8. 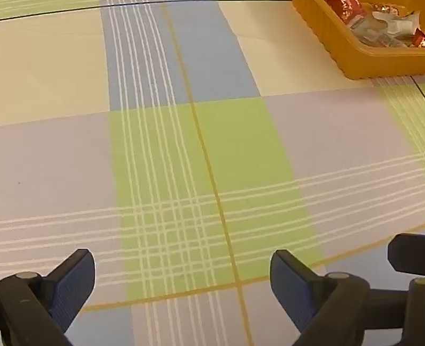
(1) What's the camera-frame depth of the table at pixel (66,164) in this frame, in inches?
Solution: approx. 12.4 in
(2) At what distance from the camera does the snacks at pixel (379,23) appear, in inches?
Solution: approx. 18.6 in
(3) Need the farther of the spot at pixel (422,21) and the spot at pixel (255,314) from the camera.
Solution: the spot at pixel (422,21)
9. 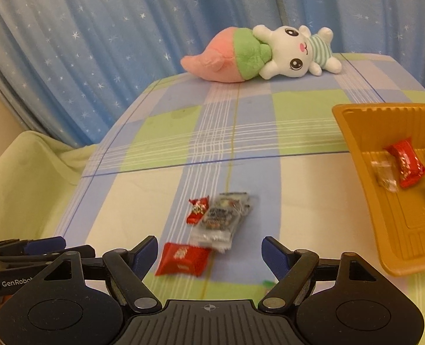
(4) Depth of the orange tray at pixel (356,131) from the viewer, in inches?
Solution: approx. 9.5 in
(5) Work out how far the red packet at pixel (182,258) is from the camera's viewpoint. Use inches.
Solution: approx. 8.3 in
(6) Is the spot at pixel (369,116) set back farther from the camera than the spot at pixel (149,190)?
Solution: nope
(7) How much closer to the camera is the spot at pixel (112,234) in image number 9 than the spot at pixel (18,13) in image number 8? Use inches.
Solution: 4.6 in
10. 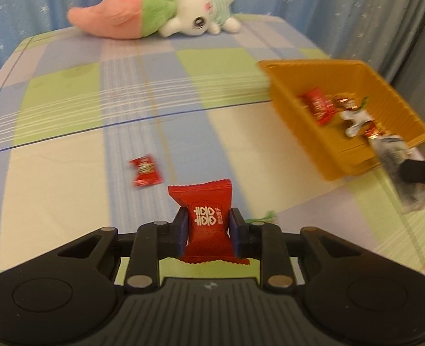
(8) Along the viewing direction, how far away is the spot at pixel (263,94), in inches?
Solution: approx. 14.8 in
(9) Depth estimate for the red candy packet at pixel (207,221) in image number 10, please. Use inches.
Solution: approx. 5.2 in
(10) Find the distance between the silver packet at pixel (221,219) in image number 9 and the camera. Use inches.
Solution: approx. 8.7 in
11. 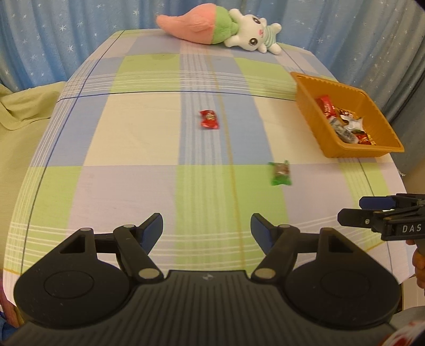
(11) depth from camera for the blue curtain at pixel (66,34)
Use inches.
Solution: approx. 21.4 in
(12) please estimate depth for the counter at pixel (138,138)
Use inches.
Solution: approx. 11.7 in
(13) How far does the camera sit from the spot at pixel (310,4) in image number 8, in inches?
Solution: approx. 17.3 in
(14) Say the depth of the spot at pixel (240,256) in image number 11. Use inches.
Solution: approx. 8.6 in
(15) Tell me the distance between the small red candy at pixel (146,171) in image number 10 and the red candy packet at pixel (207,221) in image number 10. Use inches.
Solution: approx. 5.6 in
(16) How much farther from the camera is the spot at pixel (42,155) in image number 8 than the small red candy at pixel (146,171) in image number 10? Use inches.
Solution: 2.4 in
